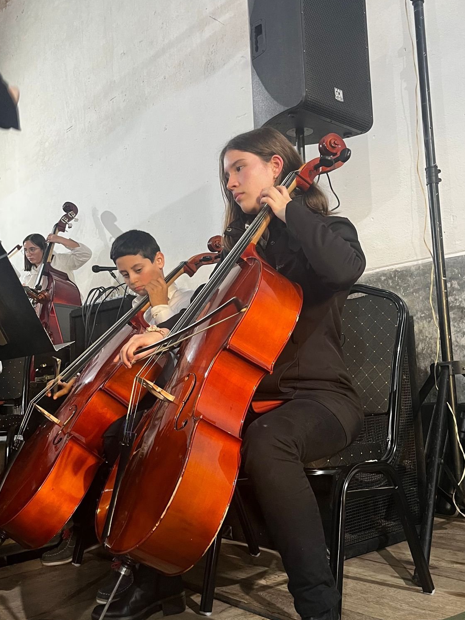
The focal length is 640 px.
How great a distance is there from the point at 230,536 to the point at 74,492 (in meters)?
0.87

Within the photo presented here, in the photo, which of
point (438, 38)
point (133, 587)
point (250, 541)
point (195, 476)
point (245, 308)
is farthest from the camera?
point (438, 38)

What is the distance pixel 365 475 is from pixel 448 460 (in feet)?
1.57

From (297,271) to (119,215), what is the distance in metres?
3.17

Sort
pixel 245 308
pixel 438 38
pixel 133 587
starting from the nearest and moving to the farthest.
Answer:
pixel 245 308
pixel 133 587
pixel 438 38

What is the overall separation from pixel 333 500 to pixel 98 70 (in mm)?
4276

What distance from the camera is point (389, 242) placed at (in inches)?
106

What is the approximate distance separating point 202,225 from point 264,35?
5.03 feet

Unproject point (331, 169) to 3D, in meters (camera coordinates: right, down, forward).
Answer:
(0.23, -0.33, 1.50)

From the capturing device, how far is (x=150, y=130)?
13.9 feet

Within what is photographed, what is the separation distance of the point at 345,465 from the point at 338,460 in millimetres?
306

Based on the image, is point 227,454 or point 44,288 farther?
point 44,288

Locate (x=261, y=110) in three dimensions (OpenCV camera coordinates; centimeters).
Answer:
(11, -73, 236)

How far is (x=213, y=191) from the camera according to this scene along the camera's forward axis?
3707 millimetres

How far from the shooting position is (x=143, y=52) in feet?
14.2

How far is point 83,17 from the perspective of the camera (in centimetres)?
499

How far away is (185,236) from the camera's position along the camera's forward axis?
3.90 metres

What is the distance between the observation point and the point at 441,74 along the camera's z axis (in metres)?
2.56

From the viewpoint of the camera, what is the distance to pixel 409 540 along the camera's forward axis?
1.48 meters

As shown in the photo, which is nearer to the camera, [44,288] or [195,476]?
[195,476]

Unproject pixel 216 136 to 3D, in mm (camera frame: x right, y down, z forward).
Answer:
(-92, -990, 3680)

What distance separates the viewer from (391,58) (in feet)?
8.99

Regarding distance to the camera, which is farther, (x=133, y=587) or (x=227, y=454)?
(x=133, y=587)
